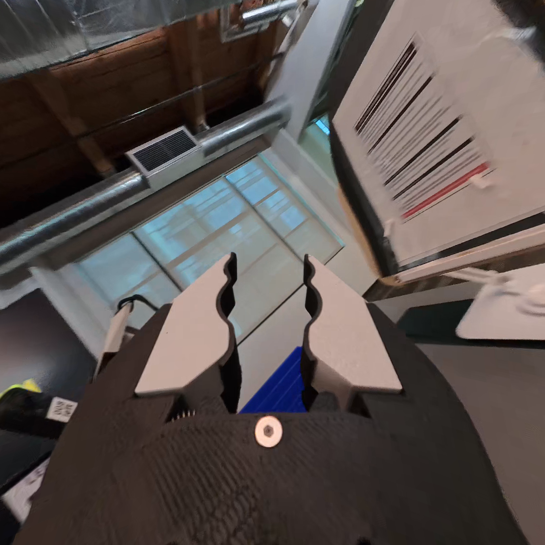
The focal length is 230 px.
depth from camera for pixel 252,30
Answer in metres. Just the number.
2.167
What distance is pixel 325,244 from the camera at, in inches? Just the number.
139.3
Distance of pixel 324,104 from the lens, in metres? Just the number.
4.071
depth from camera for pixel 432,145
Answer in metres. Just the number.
0.275
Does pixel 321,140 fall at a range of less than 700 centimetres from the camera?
Yes
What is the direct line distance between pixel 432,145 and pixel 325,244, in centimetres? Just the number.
333.6
